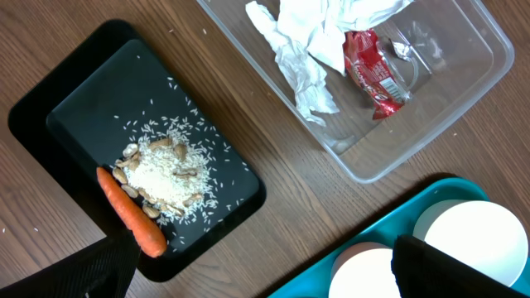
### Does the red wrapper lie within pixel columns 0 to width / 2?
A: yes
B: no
B

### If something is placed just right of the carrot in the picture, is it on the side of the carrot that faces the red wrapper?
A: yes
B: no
A

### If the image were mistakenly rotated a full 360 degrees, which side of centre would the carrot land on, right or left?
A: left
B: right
A

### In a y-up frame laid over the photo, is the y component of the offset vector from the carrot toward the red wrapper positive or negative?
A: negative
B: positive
B

